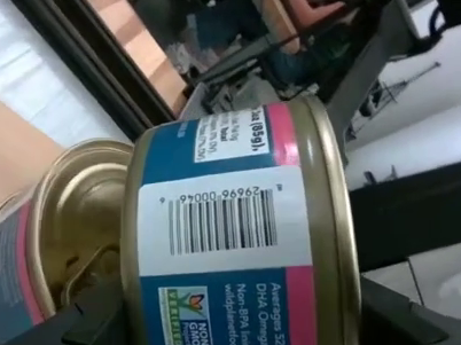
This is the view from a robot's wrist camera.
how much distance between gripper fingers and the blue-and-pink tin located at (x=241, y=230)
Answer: 1.5 inches
